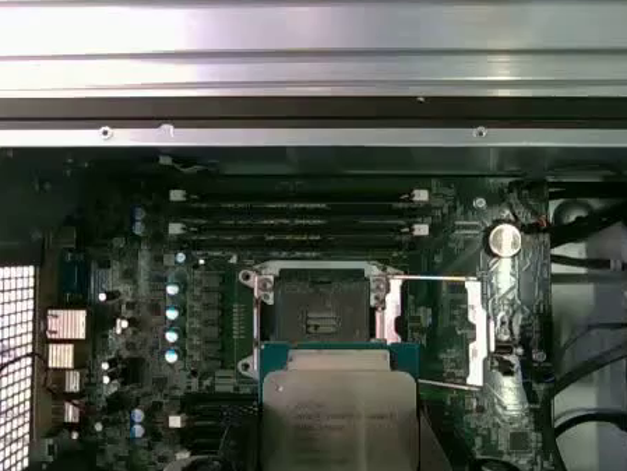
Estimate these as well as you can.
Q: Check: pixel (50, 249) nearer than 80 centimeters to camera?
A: yes
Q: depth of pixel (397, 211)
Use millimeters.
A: approximately 346 millimeters
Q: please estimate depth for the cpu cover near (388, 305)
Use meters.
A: approximately 0.342 meters
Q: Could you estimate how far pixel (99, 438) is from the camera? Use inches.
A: approximately 13.6 inches
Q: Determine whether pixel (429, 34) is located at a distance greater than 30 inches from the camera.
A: no
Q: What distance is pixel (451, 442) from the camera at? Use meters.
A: approximately 0.131 meters
